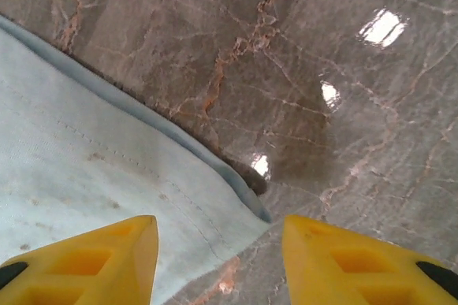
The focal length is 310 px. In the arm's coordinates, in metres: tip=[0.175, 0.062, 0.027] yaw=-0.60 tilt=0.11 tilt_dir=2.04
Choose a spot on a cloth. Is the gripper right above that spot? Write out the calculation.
Cloth: at (68, 158)
Going straight down, the gripper lands at: (225, 193)
Gap right in the picture ≈ -0.055 m
Gap up in the picture ≈ 0.013 m
Picture right, in the arm's axes = (cos(yaw), sin(yaw)) = (cos(-0.60), sin(-0.60)) = (0.825, -0.565)
Picture up, in the arm's axes = (-sin(yaw), cos(yaw)) = (0.565, 0.825)
Move = gap right × picture right + gap up × picture up = -0.055 × (0.825, -0.565) + 0.013 × (0.565, 0.825) = (-0.038, 0.042) m
Goal = tip + move = (0.175, 0.062) + (-0.038, 0.042) = (0.137, 0.104) m
Distance to move = √((-0.038)² + 0.042²) = 0.057 m
Lined up (within 0.02 m)? 0.057 ≥ 0.02, so no
